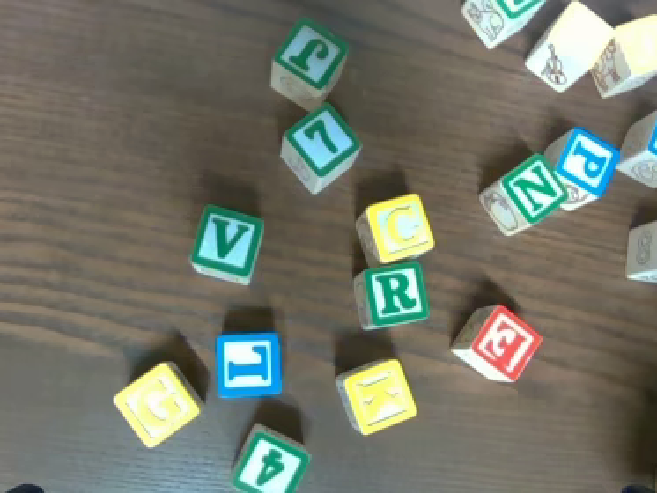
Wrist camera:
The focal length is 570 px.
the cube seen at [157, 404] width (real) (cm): 3
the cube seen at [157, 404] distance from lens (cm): 27
